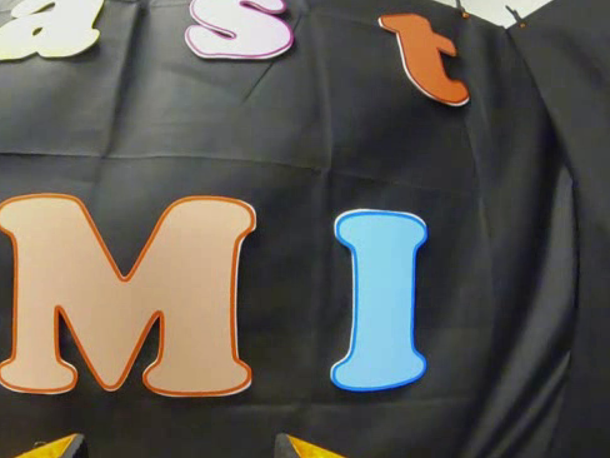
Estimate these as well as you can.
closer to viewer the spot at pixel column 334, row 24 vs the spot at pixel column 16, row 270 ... The spot at pixel column 16, row 270.
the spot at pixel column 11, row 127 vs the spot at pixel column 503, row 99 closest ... The spot at pixel column 11, row 127.
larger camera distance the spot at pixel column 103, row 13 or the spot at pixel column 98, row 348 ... The spot at pixel column 103, row 13.
